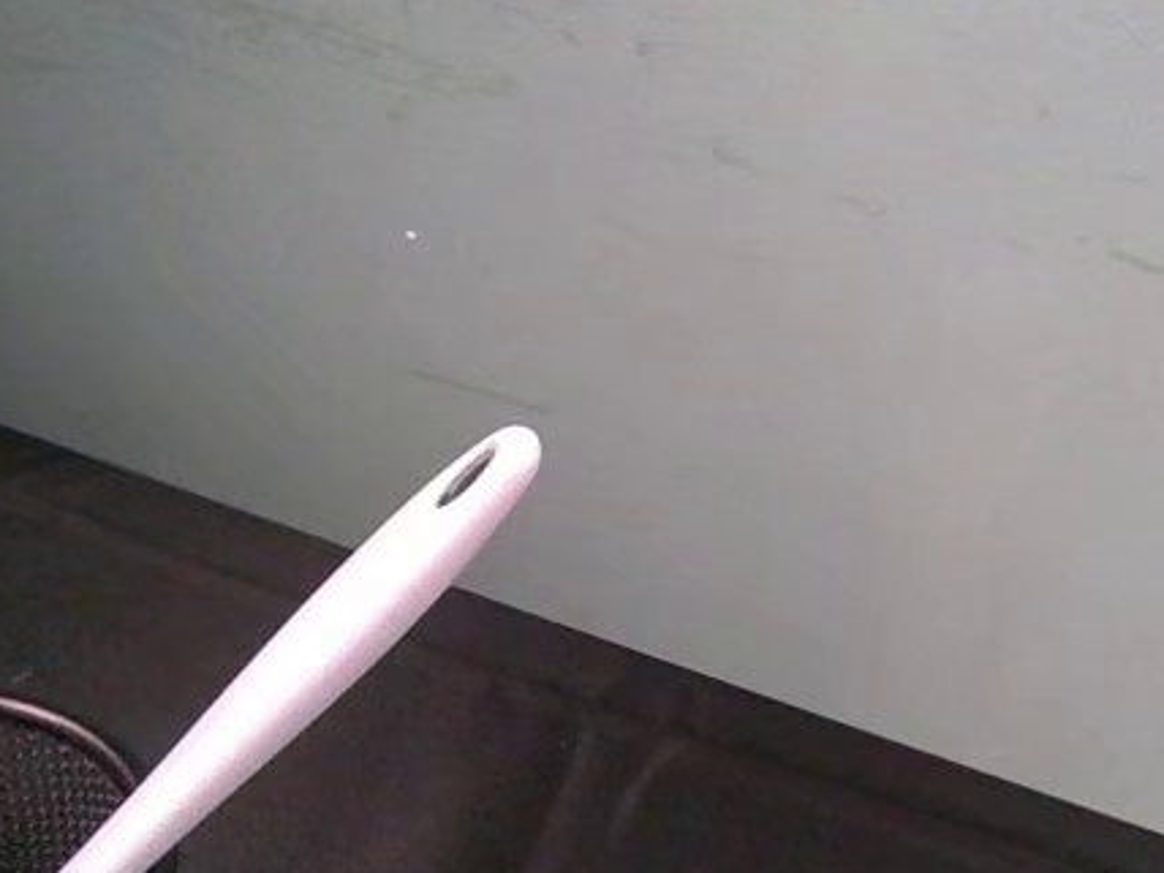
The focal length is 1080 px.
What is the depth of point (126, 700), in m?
0.331
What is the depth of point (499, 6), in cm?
61.1
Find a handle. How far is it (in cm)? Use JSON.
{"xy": [363, 607], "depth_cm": 14.0}
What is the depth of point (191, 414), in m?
0.807
